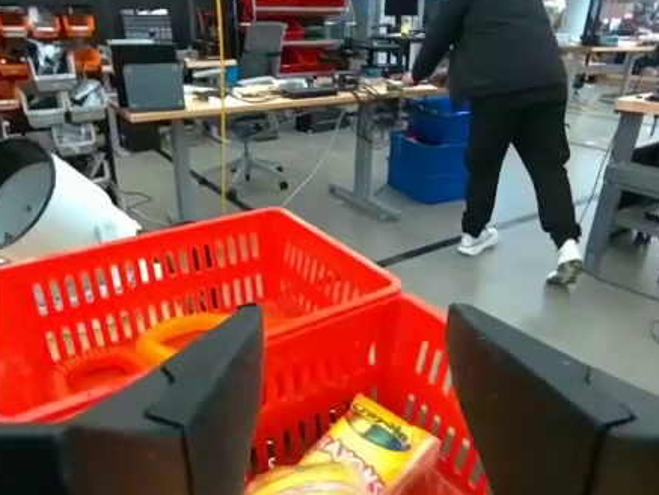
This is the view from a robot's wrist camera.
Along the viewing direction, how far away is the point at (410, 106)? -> The distance from the camera to the point at (410, 106) is 350.0 centimeters.
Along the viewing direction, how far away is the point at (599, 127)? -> The distance from the camera to the point at (599, 127) is 485.3 centimeters.
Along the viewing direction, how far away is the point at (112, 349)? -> The distance from the camera to the point at (112, 349) is 24.0 centimeters.
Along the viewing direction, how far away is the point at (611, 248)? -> The distance from the camera to the point at (611, 248) is 275.2 centimeters.
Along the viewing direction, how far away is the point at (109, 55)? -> The distance from the camera to the point at (109, 55) is 199.9 centimeters.
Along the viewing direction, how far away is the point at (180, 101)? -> The distance from the camera to the point at (180, 101) is 208.6 centimeters.
